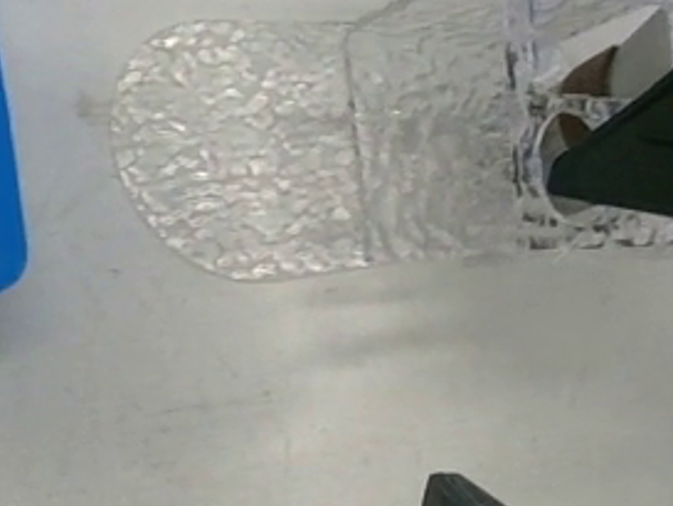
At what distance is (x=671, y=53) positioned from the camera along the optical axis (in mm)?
421

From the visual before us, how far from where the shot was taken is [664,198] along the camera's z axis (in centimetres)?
32.0

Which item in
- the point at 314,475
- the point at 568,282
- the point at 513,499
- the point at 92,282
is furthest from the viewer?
the point at 568,282

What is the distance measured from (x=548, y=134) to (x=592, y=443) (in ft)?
0.726

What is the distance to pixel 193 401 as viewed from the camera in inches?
14.99

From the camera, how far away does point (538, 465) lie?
1.548 feet

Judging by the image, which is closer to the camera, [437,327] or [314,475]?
[314,475]

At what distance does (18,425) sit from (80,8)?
17.5cm

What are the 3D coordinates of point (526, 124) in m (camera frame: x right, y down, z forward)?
(0.059, -0.039, 0.322)

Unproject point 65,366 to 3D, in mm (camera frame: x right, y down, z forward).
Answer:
(-102, 42, 356)

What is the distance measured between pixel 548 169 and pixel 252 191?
0.444 ft

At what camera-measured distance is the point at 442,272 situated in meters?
0.472

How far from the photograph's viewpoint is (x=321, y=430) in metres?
0.410

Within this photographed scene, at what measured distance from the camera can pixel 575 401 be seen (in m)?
0.497

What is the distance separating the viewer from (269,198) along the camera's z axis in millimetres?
429

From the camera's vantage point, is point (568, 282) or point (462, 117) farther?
point (568, 282)

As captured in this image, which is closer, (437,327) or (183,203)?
(183,203)

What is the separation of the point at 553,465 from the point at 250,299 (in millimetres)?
178

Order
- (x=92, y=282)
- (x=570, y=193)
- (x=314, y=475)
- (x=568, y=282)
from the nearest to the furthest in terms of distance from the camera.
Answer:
1. (x=570, y=193)
2. (x=92, y=282)
3. (x=314, y=475)
4. (x=568, y=282)

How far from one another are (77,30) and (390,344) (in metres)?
0.190

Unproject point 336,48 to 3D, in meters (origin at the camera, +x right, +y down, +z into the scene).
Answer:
(-0.001, -0.095, 0.474)

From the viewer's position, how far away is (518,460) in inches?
18.34

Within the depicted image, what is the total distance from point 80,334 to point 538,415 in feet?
0.768
